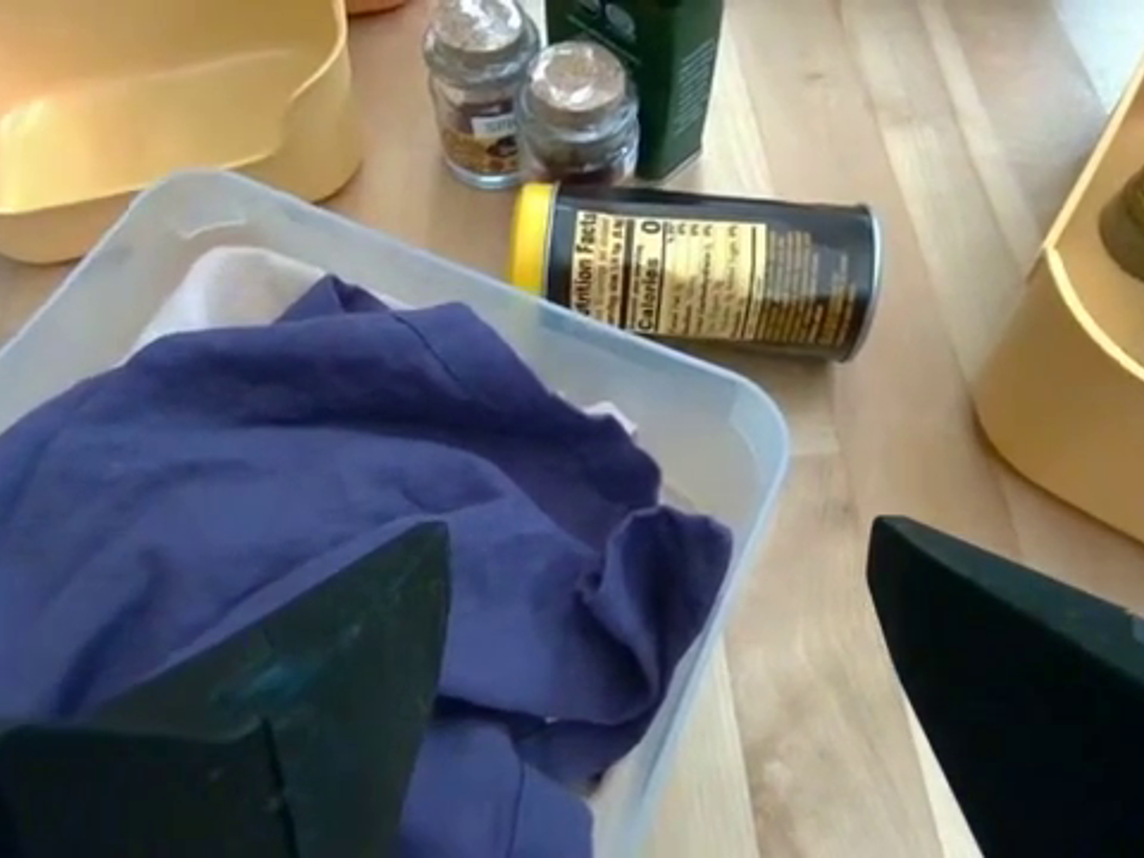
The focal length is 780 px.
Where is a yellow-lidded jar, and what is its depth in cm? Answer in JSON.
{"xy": [709, 258], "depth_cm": 22.7}
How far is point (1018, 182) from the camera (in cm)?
29.6
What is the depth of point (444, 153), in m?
0.30
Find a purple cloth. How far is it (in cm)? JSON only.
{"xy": [253, 477], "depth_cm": 17.1}
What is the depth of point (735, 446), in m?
0.19
